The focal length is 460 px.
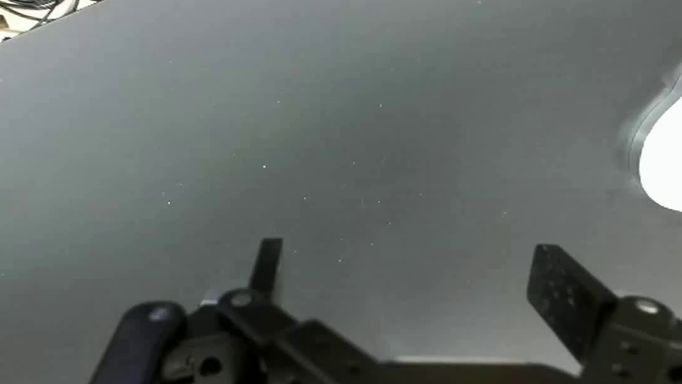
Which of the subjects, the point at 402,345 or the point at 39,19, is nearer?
the point at 39,19

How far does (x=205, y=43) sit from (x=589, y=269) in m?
0.54

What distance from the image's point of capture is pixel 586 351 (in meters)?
0.13

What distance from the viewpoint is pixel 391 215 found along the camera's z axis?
0.55 metres

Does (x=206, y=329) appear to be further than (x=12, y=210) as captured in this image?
No

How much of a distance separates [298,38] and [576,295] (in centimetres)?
39.5

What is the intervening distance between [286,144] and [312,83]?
7.2cm

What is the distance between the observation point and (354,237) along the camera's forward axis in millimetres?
560

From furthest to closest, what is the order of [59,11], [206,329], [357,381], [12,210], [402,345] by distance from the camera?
[402,345], [12,210], [59,11], [206,329], [357,381]

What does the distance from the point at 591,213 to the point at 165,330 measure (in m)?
0.58

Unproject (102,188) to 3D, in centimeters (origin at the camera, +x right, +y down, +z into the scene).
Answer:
(-27.0, -0.4, 51.3)

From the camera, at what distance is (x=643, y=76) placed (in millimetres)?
509

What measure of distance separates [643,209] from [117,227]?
63.2 centimetres

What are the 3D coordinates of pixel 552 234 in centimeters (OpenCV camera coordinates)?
(26.1, 5.3, 58.0)

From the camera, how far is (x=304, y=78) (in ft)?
1.58

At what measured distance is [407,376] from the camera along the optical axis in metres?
0.08

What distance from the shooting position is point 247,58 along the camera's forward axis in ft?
1.54

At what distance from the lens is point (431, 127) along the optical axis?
20.19 inches

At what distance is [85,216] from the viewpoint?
1.723 feet

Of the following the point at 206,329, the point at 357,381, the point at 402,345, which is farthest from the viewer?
the point at 402,345

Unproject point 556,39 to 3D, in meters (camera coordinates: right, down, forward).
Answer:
(0.220, -0.156, 0.486)

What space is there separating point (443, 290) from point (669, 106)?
0.32 meters

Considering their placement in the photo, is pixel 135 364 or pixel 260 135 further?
pixel 260 135
